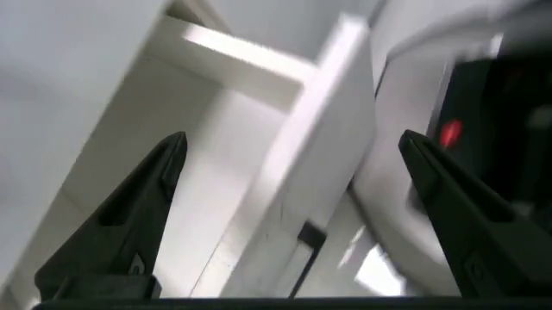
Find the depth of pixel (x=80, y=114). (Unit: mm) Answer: approx. 203 mm
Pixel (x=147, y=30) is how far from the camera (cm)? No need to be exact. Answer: approx. 22 cm
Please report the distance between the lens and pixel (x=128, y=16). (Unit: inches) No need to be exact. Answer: approx. 8 in
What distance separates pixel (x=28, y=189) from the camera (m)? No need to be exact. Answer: approx. 0.20 m
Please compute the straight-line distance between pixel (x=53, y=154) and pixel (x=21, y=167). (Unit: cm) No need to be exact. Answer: approx. 2 cm
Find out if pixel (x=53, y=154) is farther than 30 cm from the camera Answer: no
